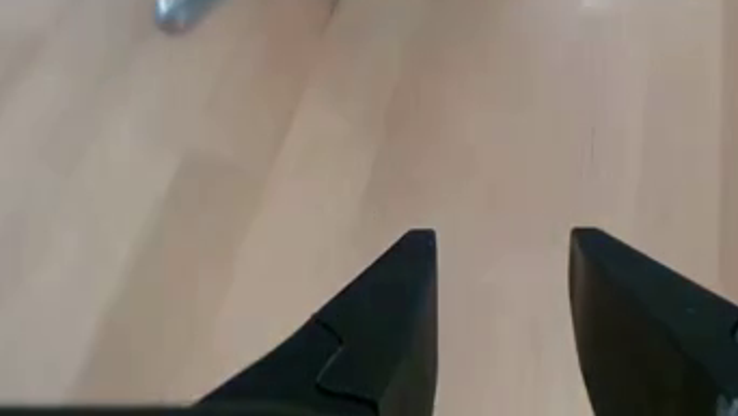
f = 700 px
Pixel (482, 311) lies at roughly 33.7 centimeters from the camera.
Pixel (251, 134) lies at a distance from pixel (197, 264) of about 7.4 centimeters.
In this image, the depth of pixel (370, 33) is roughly 40.7 centimeters.
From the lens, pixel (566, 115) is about 38.9 centimeters away.
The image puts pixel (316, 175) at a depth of 36.5 centimeters.
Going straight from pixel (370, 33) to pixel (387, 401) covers 36.3 centimeters.
